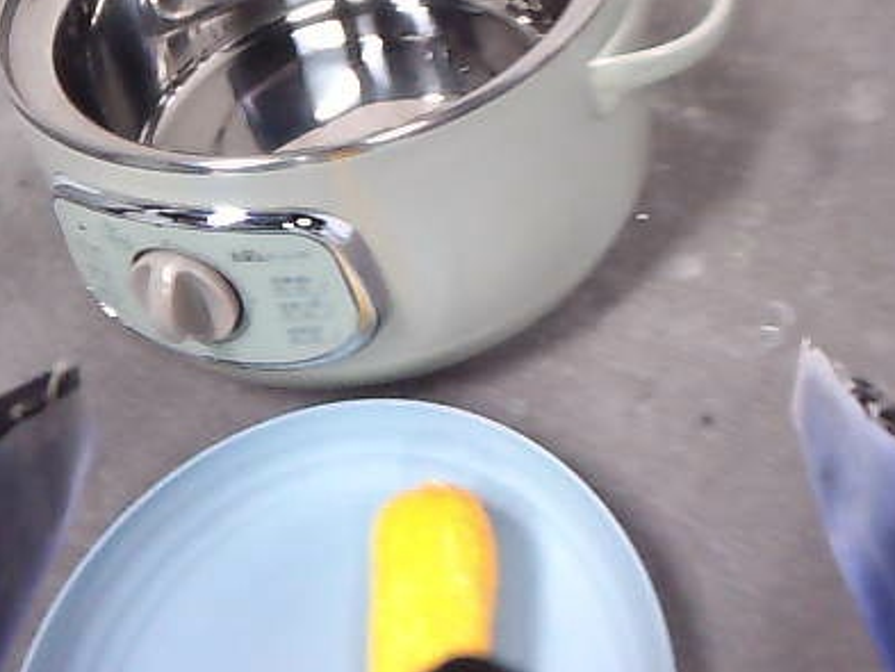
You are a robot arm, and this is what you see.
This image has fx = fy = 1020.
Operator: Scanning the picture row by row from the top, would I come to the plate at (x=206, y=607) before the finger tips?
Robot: Nope.
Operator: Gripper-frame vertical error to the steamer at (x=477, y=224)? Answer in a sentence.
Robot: The gripper's vertical error to the steamer at (x=477, y=224), expressed in its own frame, is 5.9 centimeters down.
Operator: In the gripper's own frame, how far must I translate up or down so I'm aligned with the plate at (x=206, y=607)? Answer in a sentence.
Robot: The TCP, moving up or down in the gripper's frame to center on the plate at (x=206, y=607), needs to go 18.3 centimeters down.
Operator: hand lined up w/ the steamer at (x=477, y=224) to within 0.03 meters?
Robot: Nope
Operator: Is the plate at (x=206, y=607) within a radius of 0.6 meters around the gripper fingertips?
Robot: Yep
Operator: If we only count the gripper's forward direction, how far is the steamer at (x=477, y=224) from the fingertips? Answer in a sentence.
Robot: Along the tool axis, the steamer at (x=477, y=224) sits beyond the tool tip by 19.6 centimeters.
